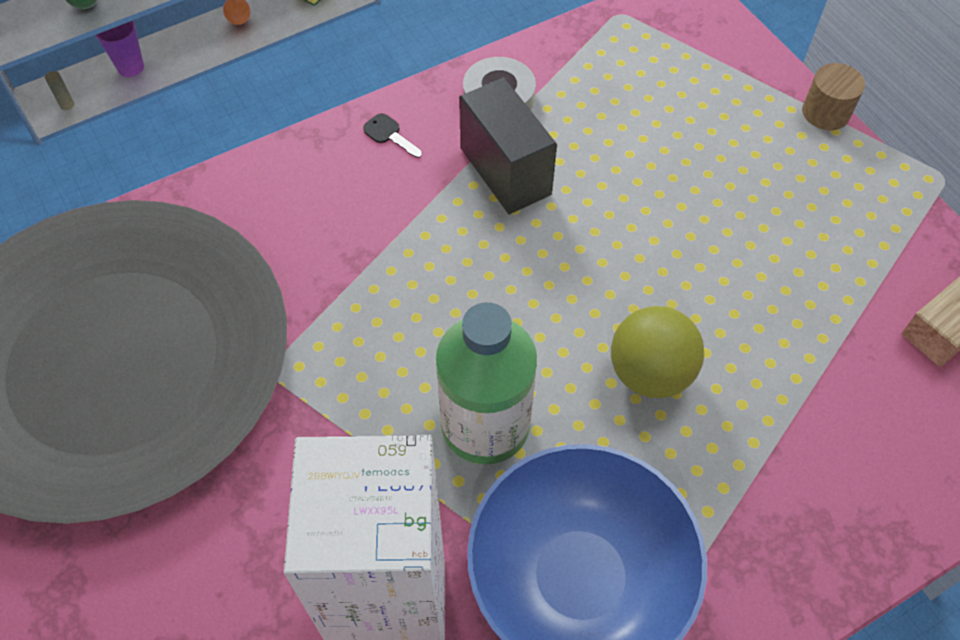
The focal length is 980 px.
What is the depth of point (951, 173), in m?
1.13
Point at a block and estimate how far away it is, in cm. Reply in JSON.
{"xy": [507, 145], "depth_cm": 75.9}
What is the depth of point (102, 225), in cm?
78.1
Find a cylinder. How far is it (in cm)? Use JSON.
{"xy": [833, 96], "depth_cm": 82.4}
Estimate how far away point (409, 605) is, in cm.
50.2
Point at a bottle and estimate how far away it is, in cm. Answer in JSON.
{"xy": [486, 385], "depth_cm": 60.5}
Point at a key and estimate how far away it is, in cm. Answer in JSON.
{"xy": [388, 132], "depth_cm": 85.0}
